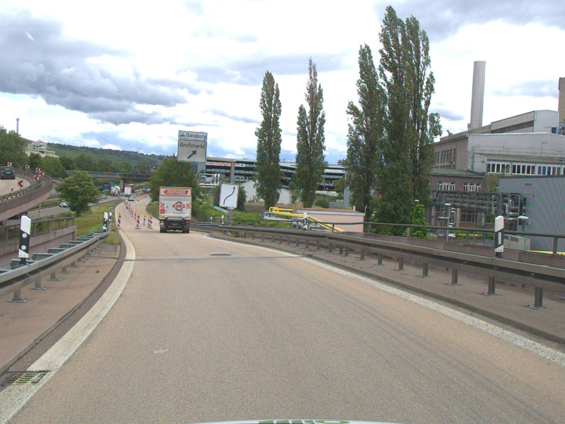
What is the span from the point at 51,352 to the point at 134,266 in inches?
370

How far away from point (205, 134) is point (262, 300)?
4634 cm

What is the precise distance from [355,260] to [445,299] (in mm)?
6660

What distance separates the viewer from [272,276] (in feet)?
43.2

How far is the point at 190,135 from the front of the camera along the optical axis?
178 feet

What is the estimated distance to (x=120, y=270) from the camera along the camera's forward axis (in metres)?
14.4

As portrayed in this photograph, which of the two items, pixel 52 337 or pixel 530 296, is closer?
pixel 52 337

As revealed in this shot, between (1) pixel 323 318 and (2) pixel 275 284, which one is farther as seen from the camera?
(2) pixel 275 284

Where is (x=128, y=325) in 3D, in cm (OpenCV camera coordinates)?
(-204, 143, 752)

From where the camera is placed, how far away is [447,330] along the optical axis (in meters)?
7.20

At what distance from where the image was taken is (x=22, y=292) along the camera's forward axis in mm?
8816

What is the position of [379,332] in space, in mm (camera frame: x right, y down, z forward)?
(1194, 1415, 7055)

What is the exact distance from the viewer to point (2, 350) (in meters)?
5.85

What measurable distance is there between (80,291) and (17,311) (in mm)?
2291

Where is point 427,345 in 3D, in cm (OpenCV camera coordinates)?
(162, 143, 643)

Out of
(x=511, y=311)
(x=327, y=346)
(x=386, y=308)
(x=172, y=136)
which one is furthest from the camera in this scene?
(x=172, y=136)

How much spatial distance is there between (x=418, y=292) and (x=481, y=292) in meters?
1.09

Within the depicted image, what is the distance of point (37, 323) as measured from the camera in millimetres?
7271

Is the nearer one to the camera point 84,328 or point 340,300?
point 84,328

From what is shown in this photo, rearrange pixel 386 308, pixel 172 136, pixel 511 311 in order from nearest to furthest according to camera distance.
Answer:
pixel 511 311 → pixel 386 308 → pixel 172 136

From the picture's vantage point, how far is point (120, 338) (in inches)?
268

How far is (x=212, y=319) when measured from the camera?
26.3ft

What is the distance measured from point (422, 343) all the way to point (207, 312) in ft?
11.1
